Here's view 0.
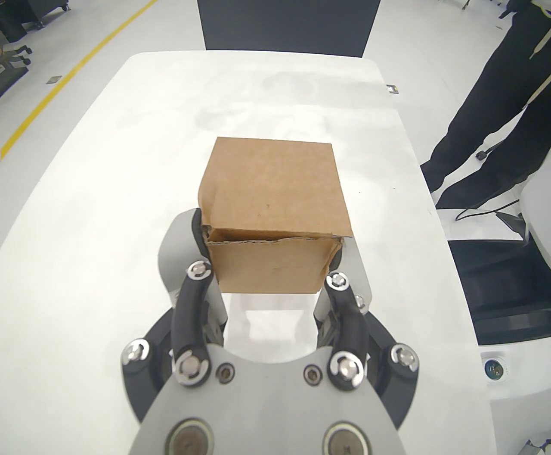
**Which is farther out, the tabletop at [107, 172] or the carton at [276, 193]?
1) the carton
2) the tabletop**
2

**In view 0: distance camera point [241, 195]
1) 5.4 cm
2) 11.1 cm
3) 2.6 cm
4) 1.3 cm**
2

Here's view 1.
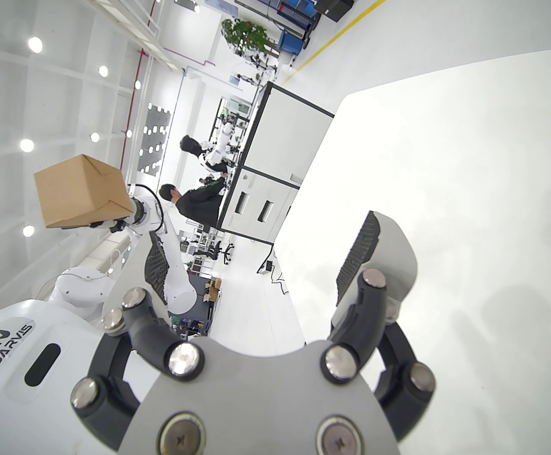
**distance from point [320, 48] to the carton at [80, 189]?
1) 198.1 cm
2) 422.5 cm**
2

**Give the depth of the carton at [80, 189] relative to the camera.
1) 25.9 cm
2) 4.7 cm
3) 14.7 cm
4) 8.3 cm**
1

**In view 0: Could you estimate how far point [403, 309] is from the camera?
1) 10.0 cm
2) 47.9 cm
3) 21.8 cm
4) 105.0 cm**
3

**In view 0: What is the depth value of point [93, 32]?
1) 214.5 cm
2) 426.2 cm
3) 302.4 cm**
1

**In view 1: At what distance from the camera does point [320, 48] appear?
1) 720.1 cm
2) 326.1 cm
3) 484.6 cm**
2

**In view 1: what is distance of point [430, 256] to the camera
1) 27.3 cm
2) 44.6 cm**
1

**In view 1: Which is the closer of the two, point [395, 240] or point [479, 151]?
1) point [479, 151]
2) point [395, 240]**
2

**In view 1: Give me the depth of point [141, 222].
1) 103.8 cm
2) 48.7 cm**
2

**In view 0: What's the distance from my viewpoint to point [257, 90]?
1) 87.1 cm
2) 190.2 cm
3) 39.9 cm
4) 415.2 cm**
3

